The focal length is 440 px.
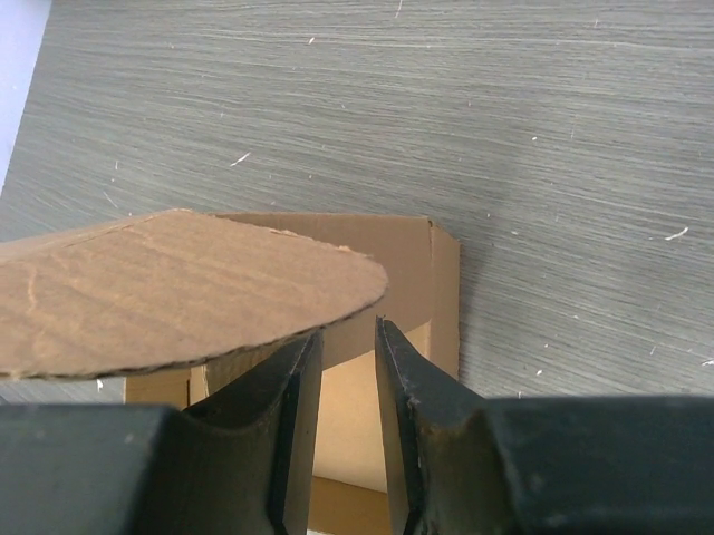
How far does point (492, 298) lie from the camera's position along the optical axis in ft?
0.959

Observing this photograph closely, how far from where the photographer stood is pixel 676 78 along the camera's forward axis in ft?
0.836

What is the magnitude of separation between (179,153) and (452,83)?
283 mm

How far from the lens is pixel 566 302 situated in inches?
10.69

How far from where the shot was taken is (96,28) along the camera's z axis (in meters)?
0.541

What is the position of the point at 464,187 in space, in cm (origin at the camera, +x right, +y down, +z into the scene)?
(8.0, -6.0, 30.8)

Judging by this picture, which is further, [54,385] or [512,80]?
[54,385]

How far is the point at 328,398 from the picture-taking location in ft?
1.121

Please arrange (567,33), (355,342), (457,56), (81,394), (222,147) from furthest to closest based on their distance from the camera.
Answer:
(81,394)
(222,147)
(457,56)
(567,33)
(355,342)

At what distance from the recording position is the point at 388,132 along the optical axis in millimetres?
340

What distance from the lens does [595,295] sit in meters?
0.265

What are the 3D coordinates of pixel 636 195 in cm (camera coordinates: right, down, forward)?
(17.0, -4.6, 25.9)

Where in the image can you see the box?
(413,268)

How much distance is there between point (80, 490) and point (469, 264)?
0.950ft

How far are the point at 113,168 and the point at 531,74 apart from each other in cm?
44.5

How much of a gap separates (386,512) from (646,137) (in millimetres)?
286

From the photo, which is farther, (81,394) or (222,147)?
(81,394)

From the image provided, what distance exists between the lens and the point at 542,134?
28.7 cm
